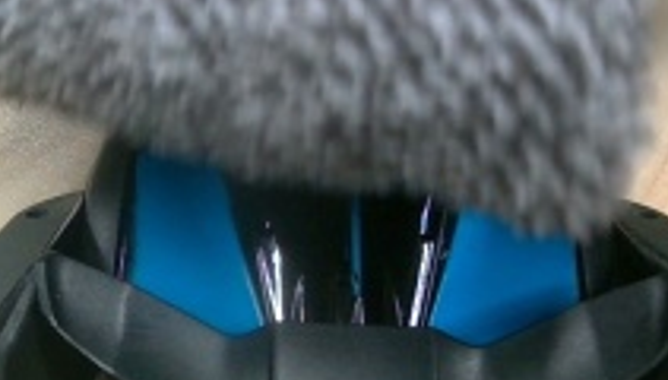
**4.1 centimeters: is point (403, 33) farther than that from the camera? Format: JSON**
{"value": true}

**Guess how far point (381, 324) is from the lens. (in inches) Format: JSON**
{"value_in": 2.9}

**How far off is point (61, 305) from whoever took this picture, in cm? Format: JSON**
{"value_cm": 6.7}

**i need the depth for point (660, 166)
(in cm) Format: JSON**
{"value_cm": 12.7}

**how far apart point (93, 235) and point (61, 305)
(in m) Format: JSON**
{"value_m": 0.011}

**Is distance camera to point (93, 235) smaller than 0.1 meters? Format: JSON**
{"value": true}

